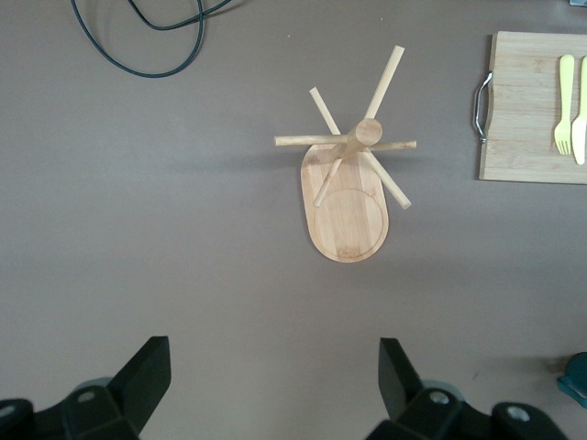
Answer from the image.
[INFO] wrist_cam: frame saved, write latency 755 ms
Estimate depth: the wooden peg rack at pixel 348,182. Report lengths in m.
=> around 0.602 m
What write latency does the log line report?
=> 755 ms
From this vantage point, how far off is the spot at 310,131 in m?
=> around 0.604 m
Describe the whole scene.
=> A wooden stand with several pegs sits on a plain grey surface, with a board holding a fork and a knife at the upper right. A dark cable curves across the upper left, and a teal object is partly visible at the right edge. Two black gripper fingers reach in from the bottom of the view.
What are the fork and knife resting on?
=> They are resting on a rectangular wooden board.
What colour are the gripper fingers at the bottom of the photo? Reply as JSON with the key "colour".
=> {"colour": "black"}
